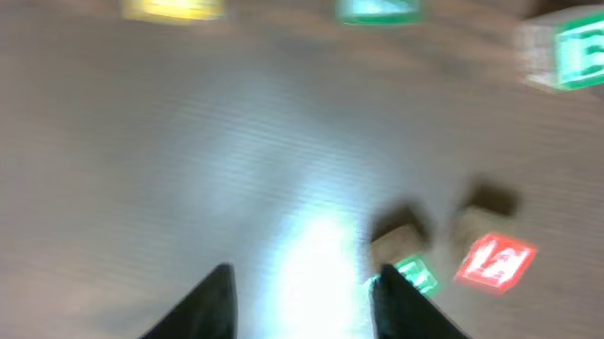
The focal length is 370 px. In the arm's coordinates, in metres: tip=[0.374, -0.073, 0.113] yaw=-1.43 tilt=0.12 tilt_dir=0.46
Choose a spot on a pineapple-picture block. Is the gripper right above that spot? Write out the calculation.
Pineapple-picture block: at (578, 41)
Going straight down, the gripper lands at: (308, 143)
Gap right in the picture ≈ 0.112 m
Gap up in the picture ≈ 0.058 m
Picture right, in the arm's axes = (cos(yaw), sin(yaw)) = (cos(-1.43), sin(-1.43)) = (0.140, -0.990)
Picture up, in the arm's axes = (-sin(yaw), cos(yaw)) = (0.990, 0.140)
Move = gap right × picture right + gap up × picture up = 0.112 × (0.140, -0.990) + 0.058 × (0.990, 0.140) = (0.073, -0.103) m
Goal = tip + move = (0.374, -0.073) + (0.073, -0.103) = (0.447, -0.176) m
Length of the move = √(0.073² + (-0.103)²) = 0.126 m
Lined up (within 0.02 m)? 0.126 ≥ 0.02, so no
